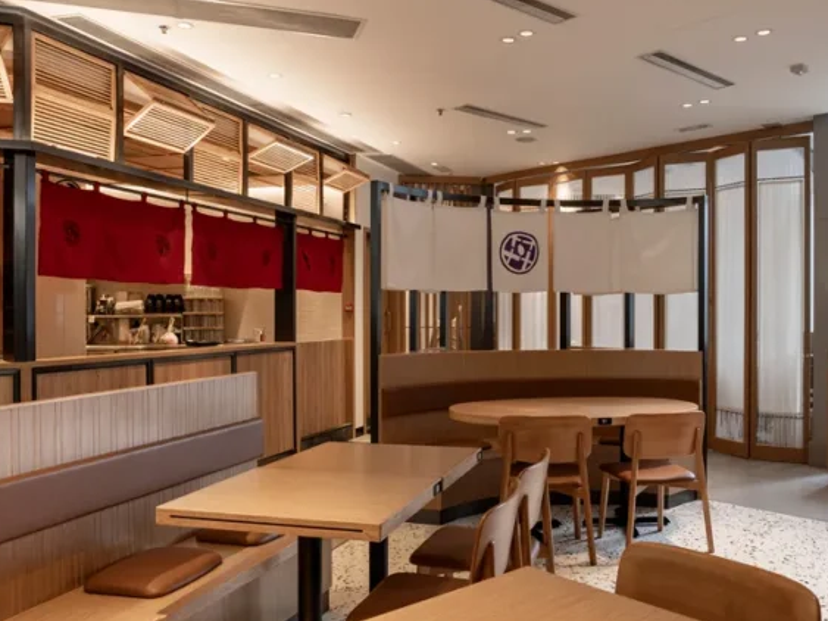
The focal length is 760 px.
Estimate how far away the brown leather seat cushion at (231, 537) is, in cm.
320.3
